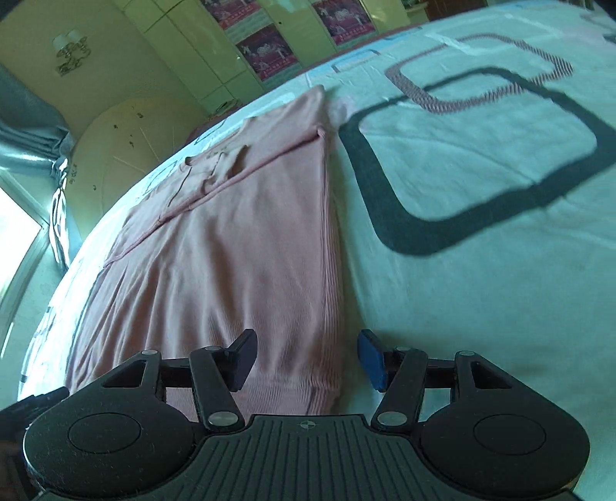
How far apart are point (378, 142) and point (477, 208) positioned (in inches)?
5.74

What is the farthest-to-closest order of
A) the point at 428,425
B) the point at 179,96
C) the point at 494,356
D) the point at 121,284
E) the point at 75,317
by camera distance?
the point at 179,96, the point at 75,317, the point at 121,284, the point at 494,356, the point at 428,425

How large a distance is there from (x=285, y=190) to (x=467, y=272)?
0.674ft

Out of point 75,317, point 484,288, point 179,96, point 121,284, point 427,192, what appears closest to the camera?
point 484,288

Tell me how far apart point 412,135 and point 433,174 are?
0.07 metres

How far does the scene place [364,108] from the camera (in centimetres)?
33.7

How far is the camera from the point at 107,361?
29.6cm

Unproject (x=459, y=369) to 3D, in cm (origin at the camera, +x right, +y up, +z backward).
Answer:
(4.6, -3.1, -7.5)

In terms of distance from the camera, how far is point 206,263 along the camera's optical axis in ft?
0.98

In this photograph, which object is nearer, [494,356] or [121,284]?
[494,356]

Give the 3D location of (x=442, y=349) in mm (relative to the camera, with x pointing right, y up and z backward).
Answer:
(74, -45, -141)

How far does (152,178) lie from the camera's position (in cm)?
76.2

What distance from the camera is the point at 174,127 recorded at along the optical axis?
1799 mm

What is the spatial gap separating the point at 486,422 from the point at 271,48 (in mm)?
2685

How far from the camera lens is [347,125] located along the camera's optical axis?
33.1cm

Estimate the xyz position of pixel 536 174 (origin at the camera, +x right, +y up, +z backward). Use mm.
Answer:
(178, 72, -163)

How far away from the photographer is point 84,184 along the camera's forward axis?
1.03 metres

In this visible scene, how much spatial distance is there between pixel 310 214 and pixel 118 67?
220.5 centimetres

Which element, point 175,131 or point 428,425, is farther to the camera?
point 175,131

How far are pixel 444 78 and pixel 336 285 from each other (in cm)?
33.3

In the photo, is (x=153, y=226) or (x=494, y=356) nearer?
(x=494, y=356)

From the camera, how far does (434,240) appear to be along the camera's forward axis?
184 millimetres

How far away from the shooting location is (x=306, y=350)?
0.18m
